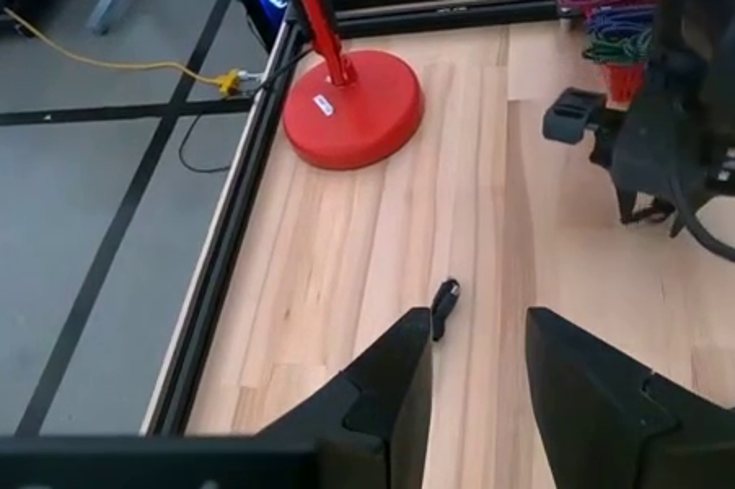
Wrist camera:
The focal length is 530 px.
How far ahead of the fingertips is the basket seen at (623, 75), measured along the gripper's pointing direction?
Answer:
40.4 cm from the fingertips.
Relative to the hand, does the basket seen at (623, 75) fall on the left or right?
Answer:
It's right for the basket seen at (623, 75).
